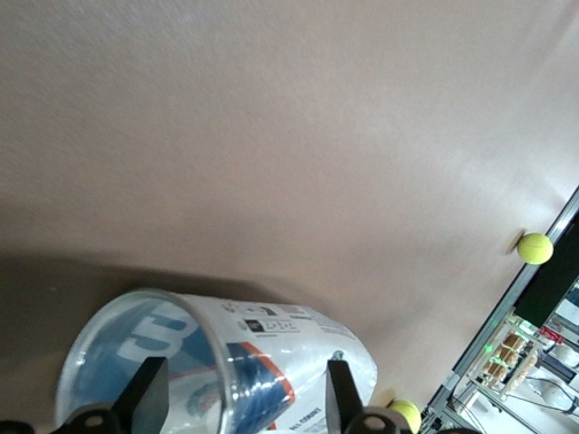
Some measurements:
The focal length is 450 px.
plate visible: no
the spot at pixel <294, 214> distance to camera (centimeters): 24.0
distant one of the spot at pixel <200, 418>, the spot at pixel <468, 157>: spot at pixel <468, 157>
